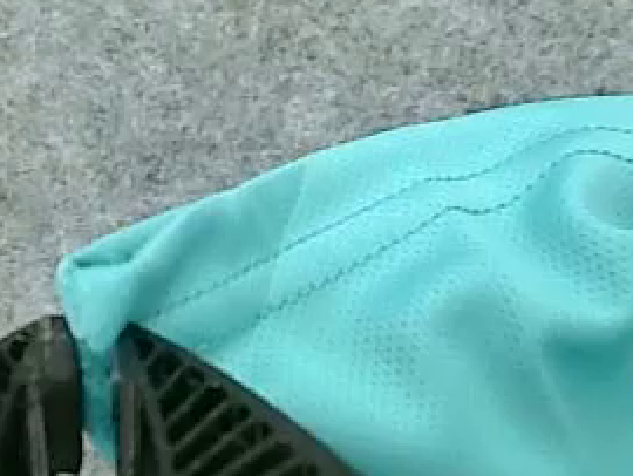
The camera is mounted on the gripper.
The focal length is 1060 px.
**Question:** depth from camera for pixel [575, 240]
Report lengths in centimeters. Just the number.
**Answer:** 15.9

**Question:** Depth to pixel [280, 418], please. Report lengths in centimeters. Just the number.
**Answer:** 11.2

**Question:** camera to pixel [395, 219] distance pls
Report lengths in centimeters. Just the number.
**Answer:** 16.1

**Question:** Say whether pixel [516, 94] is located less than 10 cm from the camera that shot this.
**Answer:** no

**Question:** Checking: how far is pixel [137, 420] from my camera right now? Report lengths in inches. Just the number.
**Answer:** 4.8

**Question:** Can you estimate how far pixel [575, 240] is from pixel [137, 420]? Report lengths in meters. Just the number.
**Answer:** 0.071

